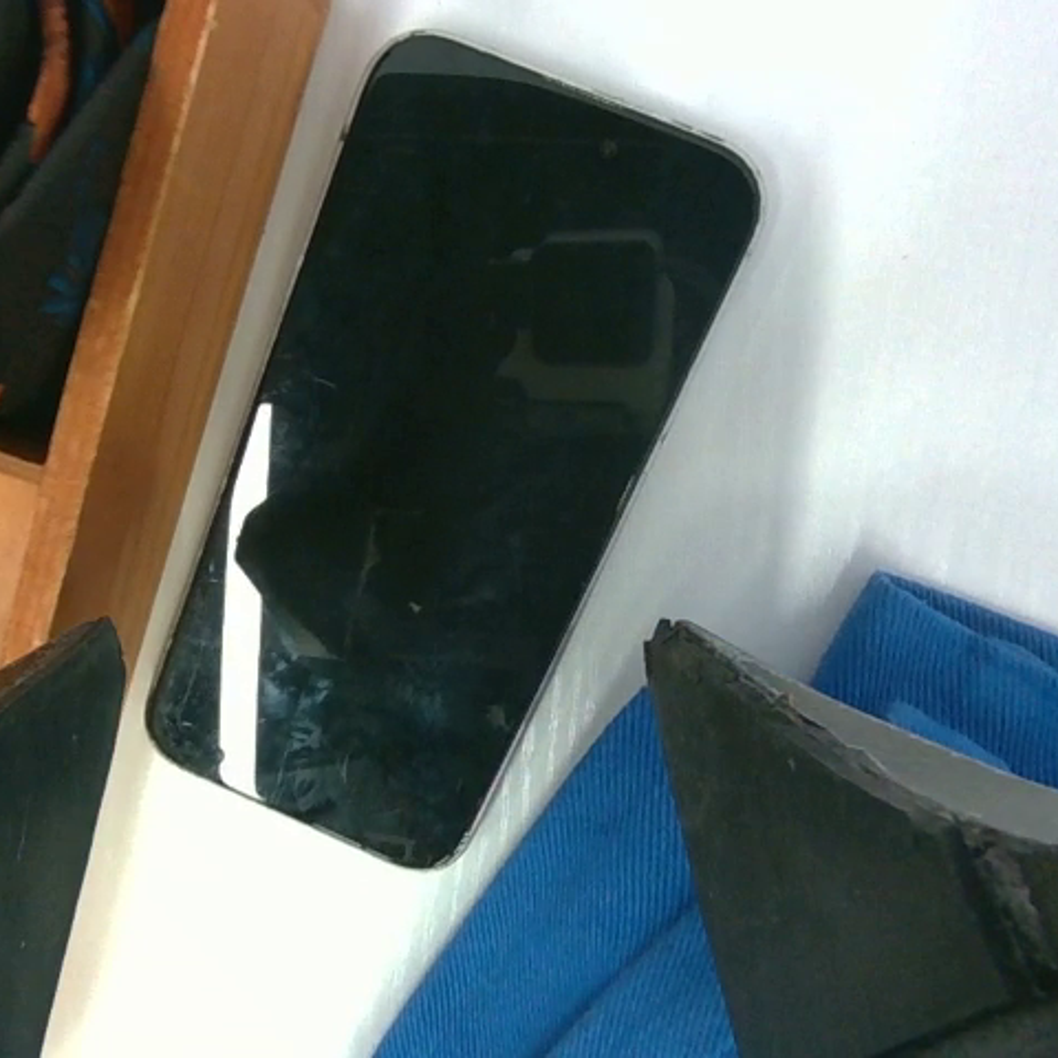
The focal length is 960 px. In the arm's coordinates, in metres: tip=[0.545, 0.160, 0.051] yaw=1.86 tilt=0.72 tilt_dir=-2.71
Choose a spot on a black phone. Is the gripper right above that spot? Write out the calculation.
Black phone: at (538, 221)
Where the gripper would land: (408, 591)
Gap right in the image ~ 0.023 m
Gap up in the image ~ 0.066 m
Image right, in the arm's axes = (cos(yaw), sin(yaw)) = (cos(1.86), sin(1.86)) = (-0.285, 0.958)
Image up, in the arm's axes = (-sin(yaw), cos(yaw)) = (-0.958, -0.285)
Move = gap right * image right + gap up * image up = 0.023 * (-0.285, 0.958) + 0.066 * (-0.958, -0.285) = (-0.070, 0.003) m
Target = tip + move = (0.545, 0.160) + (-0.070, 0.003) = (0.475, 0.163) m
Length of the move = sqrt((-0.070)**2 + 0.003**2) = 0.070 m
Lined up (within 0.02 m)? 0.070 >= 0.02, so no
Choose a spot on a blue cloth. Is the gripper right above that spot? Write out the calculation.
Blue cloth: at (571, 975)
Where the gripper would land: (408, 591)
Gap right in the image ~ 0.033 m
Gap up in the image ~ -0.071 m
Image right, in the arm's axes = (cos(yaw), sin(yaw)) = (cos(1.86), sin(1.86)) = (-0.285, 0.958)
Image up, in the arm's axes = (-sin(yaw), cos(yaw)) = (-0.958, -0.285)
Move = gap right * image right + gap up * image up = 0.033 * (-0.285, 0.958) + (-0.071) * (-0.958, -0.285) = (0.059, 0.052) m
Target = tip + move = (0.545, 0.160) + (0.059, 0.052) = (0.604, 0.212) m
Length of the move = sqrt(0.059**2 + 0.052**2) = 0.079 m
Lined up (within 0.02 m)? 0.079 >= 0.02, so no
